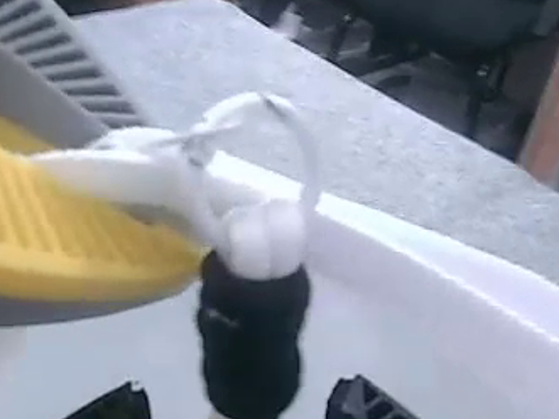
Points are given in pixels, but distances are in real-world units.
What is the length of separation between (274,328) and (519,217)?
480 millimetres

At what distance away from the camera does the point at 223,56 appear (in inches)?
28.18

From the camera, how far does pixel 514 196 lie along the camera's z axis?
59.6 cm

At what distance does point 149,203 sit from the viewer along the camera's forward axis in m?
0.125

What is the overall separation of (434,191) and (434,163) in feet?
0.125

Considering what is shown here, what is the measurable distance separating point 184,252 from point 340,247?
0.039 metres

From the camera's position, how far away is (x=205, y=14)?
0.779 metres

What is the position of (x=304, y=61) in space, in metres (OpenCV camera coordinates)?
(0.022, -0.136, 0.727)

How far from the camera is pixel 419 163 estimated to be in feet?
2.016

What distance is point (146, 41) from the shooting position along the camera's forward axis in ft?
2.356

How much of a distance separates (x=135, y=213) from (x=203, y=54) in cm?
60.4

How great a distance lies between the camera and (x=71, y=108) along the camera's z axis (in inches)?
5.35

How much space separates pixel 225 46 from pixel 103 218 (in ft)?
2.075

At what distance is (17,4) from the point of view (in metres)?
0.132

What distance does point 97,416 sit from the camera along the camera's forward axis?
0.374 ft

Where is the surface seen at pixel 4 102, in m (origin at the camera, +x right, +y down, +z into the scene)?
(-0.048, -0.019, 0.132)

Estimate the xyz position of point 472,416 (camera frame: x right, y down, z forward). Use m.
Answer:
(0.042, 0.046, 0.172)

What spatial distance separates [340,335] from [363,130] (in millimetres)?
487
